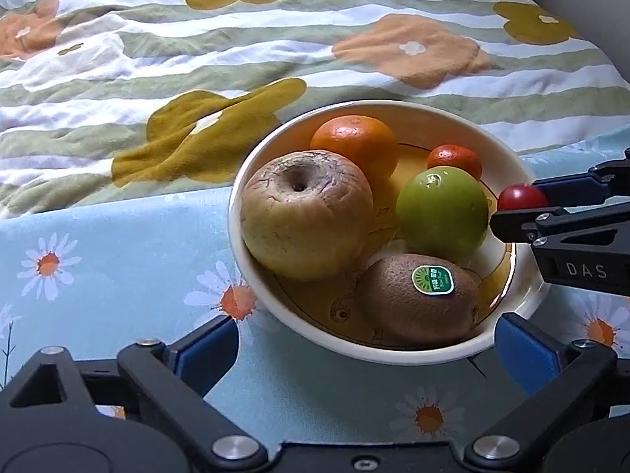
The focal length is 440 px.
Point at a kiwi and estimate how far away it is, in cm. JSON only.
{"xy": [424, 300], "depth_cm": 21.4}
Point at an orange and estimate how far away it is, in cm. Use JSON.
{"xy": [361, 139], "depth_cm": 27.4}
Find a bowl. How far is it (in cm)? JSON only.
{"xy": [318, 310], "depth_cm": 24.0}
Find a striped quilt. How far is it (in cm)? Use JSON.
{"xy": [65, 96], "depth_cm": 65.1}
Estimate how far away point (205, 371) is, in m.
0.121
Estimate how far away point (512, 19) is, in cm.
93.8
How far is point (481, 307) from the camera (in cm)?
25.1
